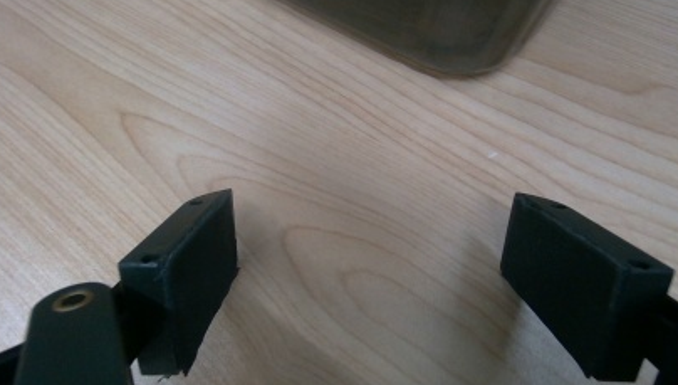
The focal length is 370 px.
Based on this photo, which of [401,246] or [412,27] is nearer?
[401,246]

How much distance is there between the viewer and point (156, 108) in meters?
0.13

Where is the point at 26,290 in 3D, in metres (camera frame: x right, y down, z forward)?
(-0.086, 0.027, 0.098)

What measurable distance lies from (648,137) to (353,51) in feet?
0.35

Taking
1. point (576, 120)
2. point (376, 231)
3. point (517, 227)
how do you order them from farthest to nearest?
1. point (576, 120)
2. point (376, 231)
3. point (517, 227)

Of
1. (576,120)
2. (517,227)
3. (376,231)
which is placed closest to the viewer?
(517,227)

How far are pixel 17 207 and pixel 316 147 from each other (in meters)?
0.10

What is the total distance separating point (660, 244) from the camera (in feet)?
0.35

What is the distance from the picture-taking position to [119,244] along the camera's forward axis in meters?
0.10

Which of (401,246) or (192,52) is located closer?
(401,246)

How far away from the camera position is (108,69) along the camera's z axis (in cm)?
13.9

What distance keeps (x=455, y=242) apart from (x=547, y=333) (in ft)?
0.10

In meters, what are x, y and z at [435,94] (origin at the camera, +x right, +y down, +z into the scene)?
(0.035, -0.036, 0.134)

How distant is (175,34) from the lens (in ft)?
0.49

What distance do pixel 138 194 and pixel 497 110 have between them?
0.12 m

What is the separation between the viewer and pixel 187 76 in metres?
0.14

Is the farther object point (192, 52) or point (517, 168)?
point (192, 52)

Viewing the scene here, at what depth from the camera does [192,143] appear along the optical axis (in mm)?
123

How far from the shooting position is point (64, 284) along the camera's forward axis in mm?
99

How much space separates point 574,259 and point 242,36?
13.9 cm

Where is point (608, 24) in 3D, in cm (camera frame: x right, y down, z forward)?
(11.3, -7.0, 15.4)

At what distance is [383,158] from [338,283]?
44 mm

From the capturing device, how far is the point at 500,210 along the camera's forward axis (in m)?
0.11
